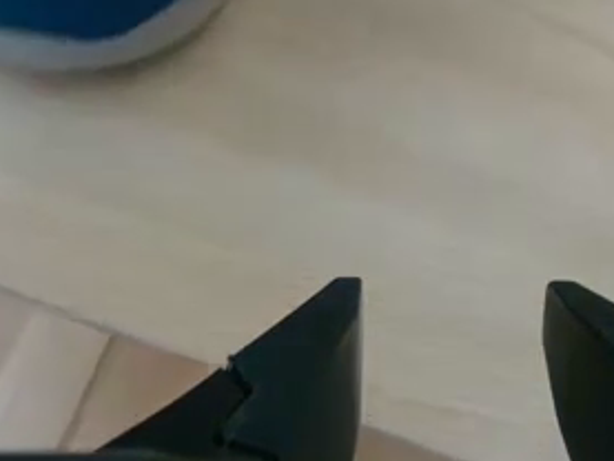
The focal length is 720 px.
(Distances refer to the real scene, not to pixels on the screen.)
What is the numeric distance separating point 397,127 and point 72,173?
0.097 meters

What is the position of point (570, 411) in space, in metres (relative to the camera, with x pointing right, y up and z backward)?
(0.034, -0.024, -0.092)

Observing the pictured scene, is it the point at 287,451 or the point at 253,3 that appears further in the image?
the point at 253,3

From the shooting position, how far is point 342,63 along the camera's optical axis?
228 millimetres

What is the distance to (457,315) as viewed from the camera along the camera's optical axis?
0.651ft

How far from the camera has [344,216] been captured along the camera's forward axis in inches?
8.31

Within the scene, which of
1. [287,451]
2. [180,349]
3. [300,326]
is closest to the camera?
[287,451]

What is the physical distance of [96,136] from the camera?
22.0 centimetres

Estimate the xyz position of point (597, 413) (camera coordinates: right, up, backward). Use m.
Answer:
(0.034, -0.021, -0.082)

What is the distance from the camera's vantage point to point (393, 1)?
0.773 feet

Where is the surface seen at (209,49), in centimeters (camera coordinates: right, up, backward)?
(-3.0, 5.8, -23.0)

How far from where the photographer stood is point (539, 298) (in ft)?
0.655

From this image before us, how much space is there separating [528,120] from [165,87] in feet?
0.376

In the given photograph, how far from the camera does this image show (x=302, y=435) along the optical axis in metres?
0.069

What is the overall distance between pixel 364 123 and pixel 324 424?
0.153m

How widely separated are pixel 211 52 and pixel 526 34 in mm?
105

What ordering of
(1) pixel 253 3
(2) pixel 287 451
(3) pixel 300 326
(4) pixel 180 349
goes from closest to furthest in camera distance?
(2) pixel 287 451
(3) pixel 300 326
(4) pixel 180 349
(1) pixel 253 3

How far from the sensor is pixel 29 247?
8.13 inches

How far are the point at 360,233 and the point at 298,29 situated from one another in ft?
0.237

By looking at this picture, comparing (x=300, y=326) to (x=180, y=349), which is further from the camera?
(x=180, y=349)

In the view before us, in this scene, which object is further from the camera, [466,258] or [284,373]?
[466,258]

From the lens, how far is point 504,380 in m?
0.191
